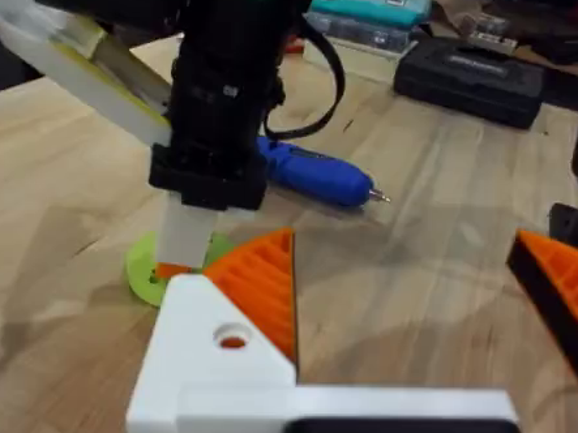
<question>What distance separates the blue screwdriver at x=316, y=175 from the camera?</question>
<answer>49.6 centimeters.</answer>
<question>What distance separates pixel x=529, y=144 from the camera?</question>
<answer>70.8 centimeters.</answer>
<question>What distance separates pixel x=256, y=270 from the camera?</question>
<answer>18.0 centimeters.</answer>
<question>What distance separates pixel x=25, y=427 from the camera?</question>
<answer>27.9 centimeters.</answer>
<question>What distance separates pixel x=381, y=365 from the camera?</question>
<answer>34.4 centimeters.</answer>
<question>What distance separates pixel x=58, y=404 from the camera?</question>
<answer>29.2 centimeters.</answer>
